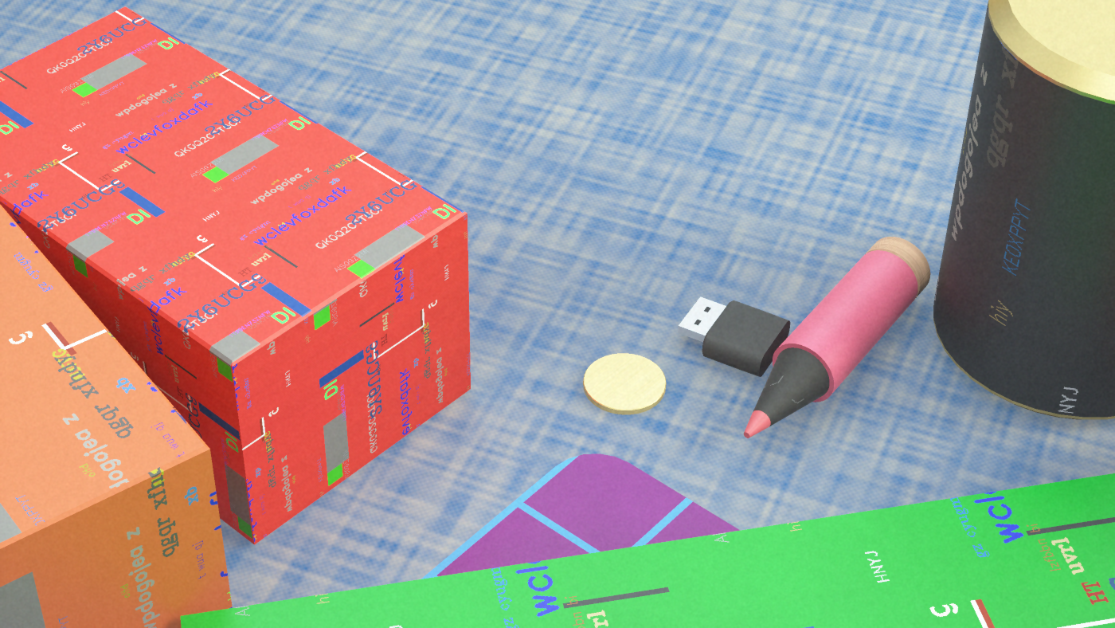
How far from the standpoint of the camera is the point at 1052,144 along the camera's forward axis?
49.6 centimetres

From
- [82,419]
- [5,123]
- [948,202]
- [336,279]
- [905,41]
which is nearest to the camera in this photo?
[82,419]

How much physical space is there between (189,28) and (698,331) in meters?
0.23

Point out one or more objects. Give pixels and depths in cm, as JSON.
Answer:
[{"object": "box", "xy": [238, 258], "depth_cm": 50.0}, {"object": "plug", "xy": [735, 334], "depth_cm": 56.3}]

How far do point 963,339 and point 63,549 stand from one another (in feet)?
0.82

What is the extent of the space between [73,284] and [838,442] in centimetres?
20.2

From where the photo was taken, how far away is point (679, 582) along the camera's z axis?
1.546ft

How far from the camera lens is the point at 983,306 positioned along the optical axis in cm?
54.0

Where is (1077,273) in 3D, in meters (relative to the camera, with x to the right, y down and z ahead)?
(0.130, -0.010, 0.515)

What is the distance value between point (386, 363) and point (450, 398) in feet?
0.12

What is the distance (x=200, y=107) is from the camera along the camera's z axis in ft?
1.79

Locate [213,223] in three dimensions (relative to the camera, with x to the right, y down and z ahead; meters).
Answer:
(-0.086, -0.022, 0.510)

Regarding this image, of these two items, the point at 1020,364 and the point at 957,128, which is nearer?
the point at 1020,364

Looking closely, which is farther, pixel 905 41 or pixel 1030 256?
pixel 905 41

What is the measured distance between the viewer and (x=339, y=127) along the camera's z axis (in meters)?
0.65

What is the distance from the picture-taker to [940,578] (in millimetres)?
473

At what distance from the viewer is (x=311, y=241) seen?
1.657 ft

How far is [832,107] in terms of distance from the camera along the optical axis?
657 millimetres
